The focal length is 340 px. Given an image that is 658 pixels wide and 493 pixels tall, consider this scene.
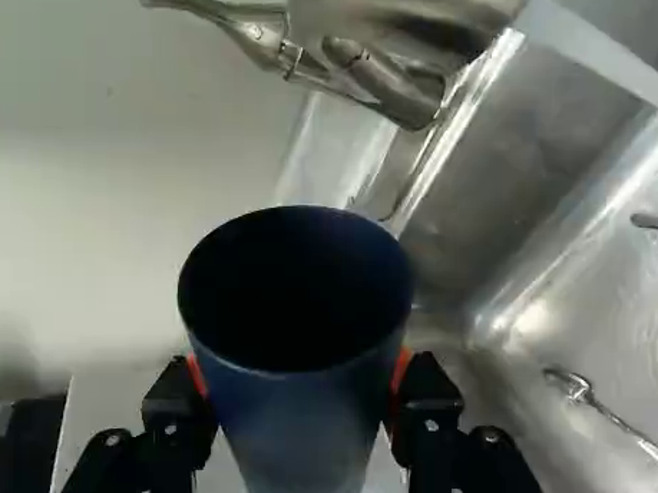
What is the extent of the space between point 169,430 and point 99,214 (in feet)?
1.323

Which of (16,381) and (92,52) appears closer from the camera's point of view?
(92,52)

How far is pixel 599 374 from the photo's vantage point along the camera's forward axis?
15.54 inches

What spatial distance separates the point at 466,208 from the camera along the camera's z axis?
39.8 cm

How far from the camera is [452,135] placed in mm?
350

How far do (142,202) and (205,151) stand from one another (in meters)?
0.107

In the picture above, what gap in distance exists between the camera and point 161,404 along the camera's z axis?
0.108 meters

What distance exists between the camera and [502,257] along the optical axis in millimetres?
456

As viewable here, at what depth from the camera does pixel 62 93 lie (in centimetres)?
33.9

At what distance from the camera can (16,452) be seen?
1.234ft

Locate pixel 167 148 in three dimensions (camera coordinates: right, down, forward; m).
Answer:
(-0.193, -0.116, 0.405)

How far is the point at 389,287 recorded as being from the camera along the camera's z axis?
0.120 m

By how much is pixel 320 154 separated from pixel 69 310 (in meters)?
0.436

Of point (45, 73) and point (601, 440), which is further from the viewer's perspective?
point (601, 440)

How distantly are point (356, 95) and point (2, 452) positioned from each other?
1.932 feet

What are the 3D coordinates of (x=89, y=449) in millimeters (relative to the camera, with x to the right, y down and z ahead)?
(-80, 68, 102)

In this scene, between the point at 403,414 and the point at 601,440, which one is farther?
the point at 601,440
